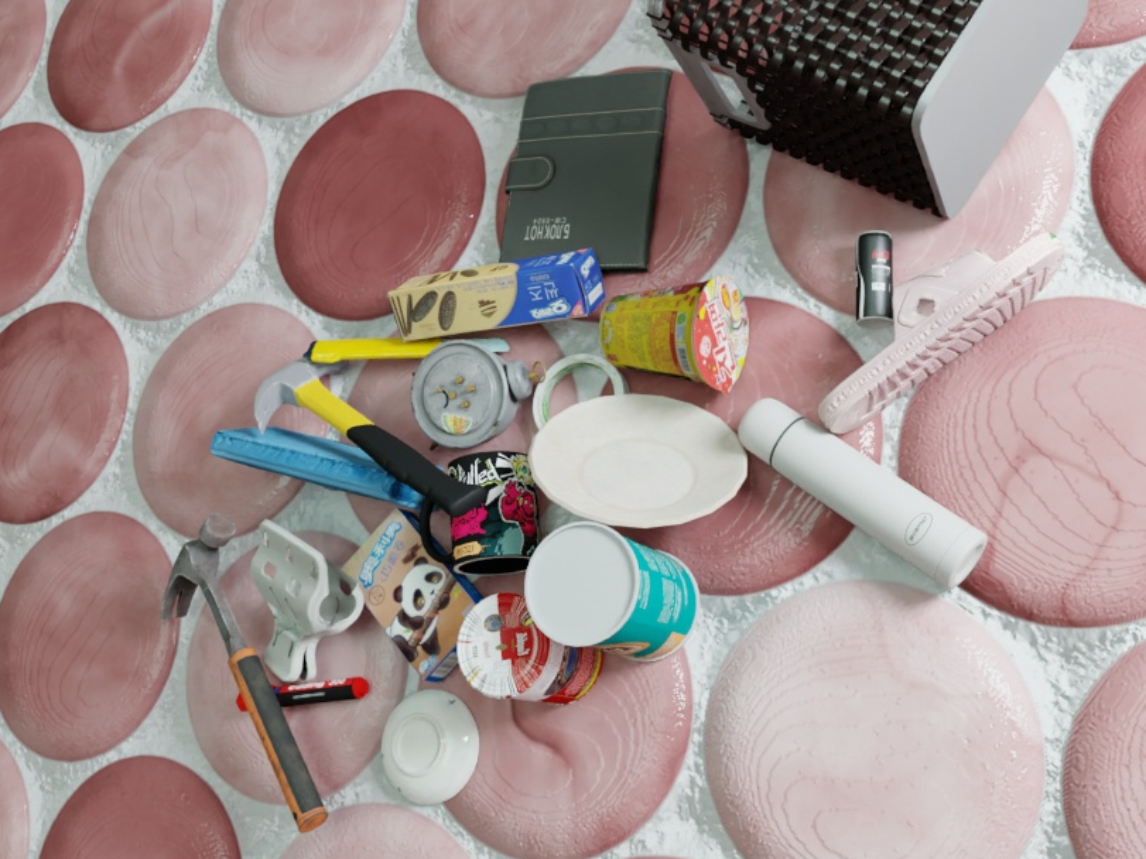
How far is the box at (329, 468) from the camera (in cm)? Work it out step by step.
Edge pixels: (213, 435), (418, 491)
Actual size parallel to the image plane: about 21.1 cm
Size in the image = sqrt((418 - 213)^2 + (491 - 435)^2) = 213 px
Focal length: about 1300 px
Depth = focal length * actual size / size in the image = 1300 * 21.1 / 213 = 128.8 cm
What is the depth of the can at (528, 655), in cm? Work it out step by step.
Edge pixels: (455, 652), (603, 652)
Actual size parallel to the image plane: about 12.8 cm
Size in the image = 603 - 455 = 148 px
Depth = focal length * actual size / size in the image = 1300 * 12.8 / 148 = 112.4 cm
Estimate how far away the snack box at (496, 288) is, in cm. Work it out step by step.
Edge pixels: (392, 313), (603, 278)
Actual size parallel to the image plane: about 20.8 cm
Size in the image = sqrt((603 - 392)^2 + (313 - 278)^2) = 214 px
Depth = focal length * actual size / size in the image = 1300 * 20.8 / 214 = 126.4 cm
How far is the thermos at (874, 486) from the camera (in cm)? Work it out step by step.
Edge pixels: (745, 414), (975, 567)
Actual size parallel to the image plane: about 23.0 cm
Size in the image = sqrt((975 - 745)^2 + (567 - 414)^2) = 276 px
Depth = focal length * actual size / size in the image = 1300 * 23.0 / 276 = 108.3 cm
